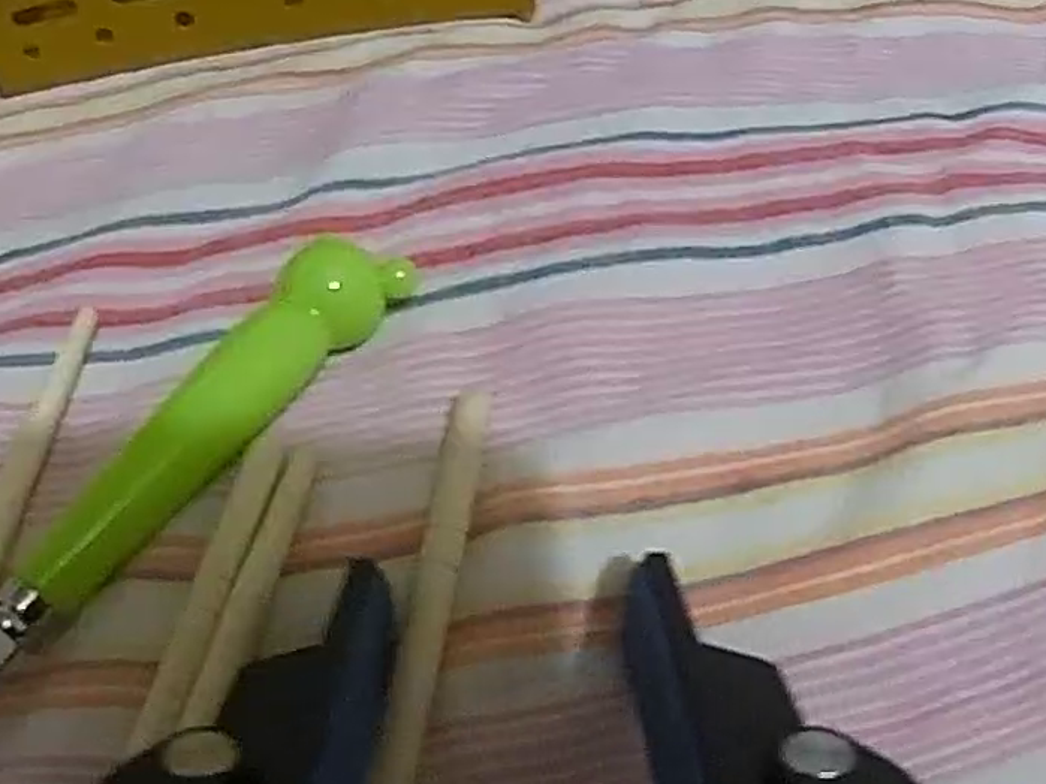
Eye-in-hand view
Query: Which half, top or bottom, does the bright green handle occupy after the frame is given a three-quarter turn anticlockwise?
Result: Top.
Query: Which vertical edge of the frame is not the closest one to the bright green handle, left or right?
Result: Right.
